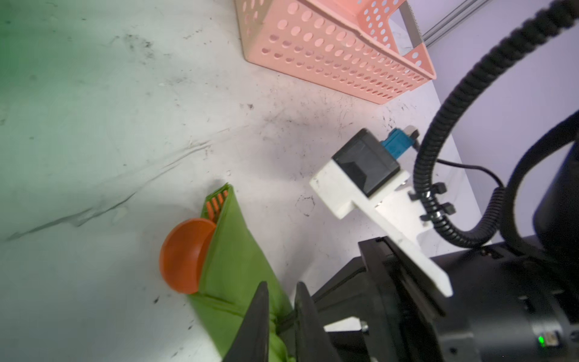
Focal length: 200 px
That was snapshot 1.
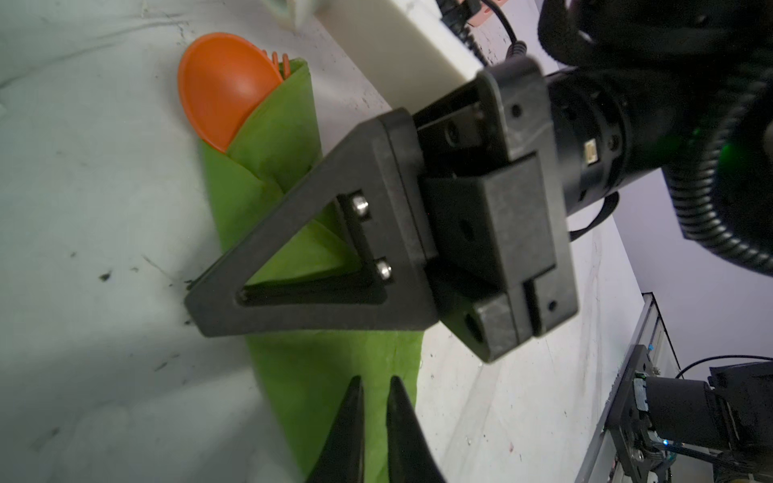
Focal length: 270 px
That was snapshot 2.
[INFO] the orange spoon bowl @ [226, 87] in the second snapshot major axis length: 3.8 centimeters
